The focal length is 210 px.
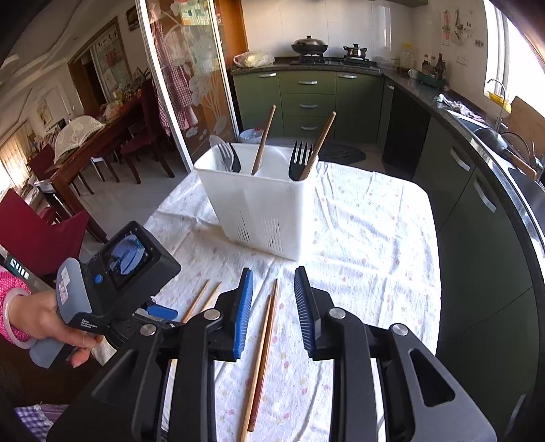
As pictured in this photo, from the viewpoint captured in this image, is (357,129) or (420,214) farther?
(357,129)

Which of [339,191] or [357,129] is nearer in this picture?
[339,191]

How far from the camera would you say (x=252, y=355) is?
0.233 meters

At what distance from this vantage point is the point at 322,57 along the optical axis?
136.8 centimetres

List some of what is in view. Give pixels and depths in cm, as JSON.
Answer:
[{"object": "caddy", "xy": [258, 207], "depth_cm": 24.6}, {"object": "metal fork", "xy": [224, 155], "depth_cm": 27.4}, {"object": "black fork", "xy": [300, 157], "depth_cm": 23.6}]

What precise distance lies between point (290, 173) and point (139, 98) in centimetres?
220.9

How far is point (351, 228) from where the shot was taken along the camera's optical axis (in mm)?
345

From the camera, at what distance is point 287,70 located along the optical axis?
4.424 ft

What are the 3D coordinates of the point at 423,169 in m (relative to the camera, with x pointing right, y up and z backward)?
(0.722, 0.262, -0.775)

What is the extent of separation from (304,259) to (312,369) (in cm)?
16.5

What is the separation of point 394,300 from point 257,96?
1.844 m

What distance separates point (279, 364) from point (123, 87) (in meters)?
2.854

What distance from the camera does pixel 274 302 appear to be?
0.907 feet

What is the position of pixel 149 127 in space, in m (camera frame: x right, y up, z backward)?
(-1.020, 0.816, -1.406)

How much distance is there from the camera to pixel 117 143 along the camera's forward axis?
1.871 m

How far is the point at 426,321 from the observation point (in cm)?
21.7

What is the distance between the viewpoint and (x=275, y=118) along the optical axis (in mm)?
1746

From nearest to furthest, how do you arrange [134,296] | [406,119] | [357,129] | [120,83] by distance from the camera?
[134,296], [406,119], [357,129], [120,83]
